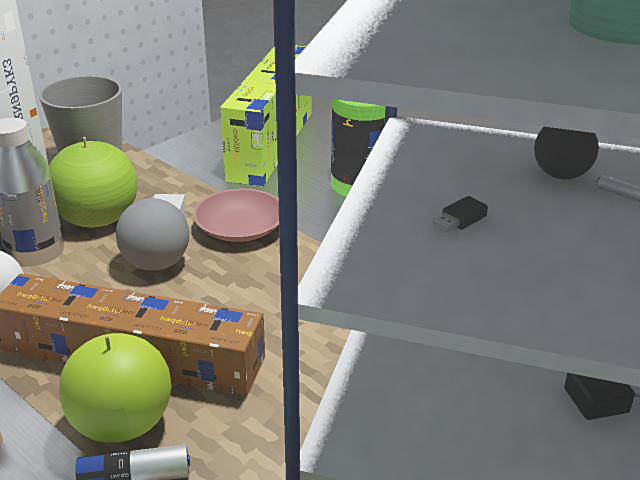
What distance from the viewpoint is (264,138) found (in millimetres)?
842

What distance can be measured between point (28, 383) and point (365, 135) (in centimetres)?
38.3

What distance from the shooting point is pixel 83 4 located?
116.1 cm

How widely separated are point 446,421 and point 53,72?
83.8 cm

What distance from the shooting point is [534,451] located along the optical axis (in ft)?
1.800

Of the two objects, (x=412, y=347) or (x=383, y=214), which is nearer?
(x=383, y=214)

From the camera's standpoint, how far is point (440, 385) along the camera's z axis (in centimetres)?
60.0

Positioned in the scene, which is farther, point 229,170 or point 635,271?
point 229,170

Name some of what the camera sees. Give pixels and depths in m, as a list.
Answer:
- cup (83, 118): 0.802 m
- battery (136, 465): 0.527 m

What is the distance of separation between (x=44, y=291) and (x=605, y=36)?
1.448 ft

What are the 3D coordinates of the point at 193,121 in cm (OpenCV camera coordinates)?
(-21.4, -20.0, 139.8)

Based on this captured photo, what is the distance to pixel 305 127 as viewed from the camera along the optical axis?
981mm

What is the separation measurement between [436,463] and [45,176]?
409 mm

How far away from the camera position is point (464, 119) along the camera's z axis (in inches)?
39.42

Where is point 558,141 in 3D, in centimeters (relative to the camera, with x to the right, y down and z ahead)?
(15.9, -6.6, 55.2)

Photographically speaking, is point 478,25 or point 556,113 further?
point 478,25

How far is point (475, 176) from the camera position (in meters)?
0.581

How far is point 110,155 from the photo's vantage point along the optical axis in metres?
0.763
